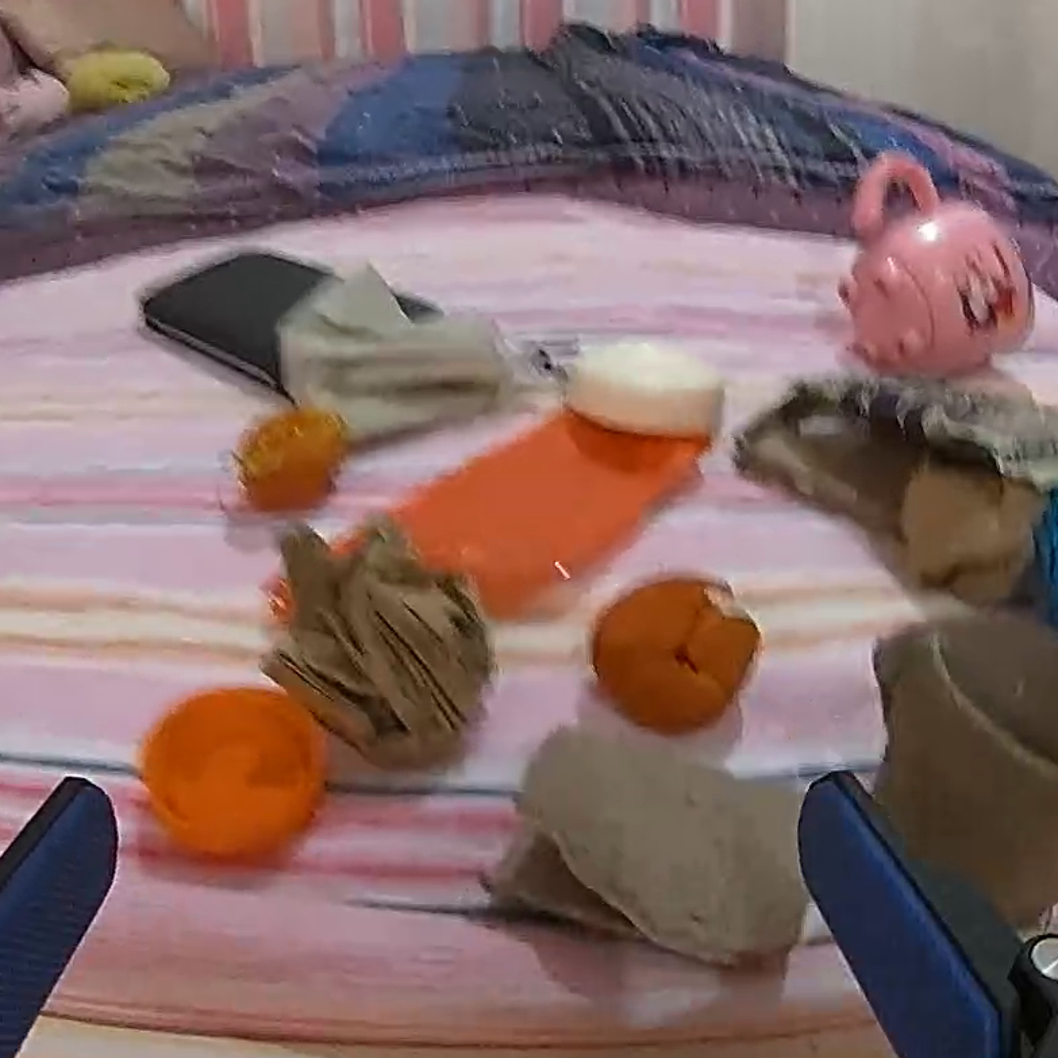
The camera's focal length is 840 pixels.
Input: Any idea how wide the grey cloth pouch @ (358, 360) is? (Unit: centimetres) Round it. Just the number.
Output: 8
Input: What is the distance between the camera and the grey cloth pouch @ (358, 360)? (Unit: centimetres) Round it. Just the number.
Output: 30
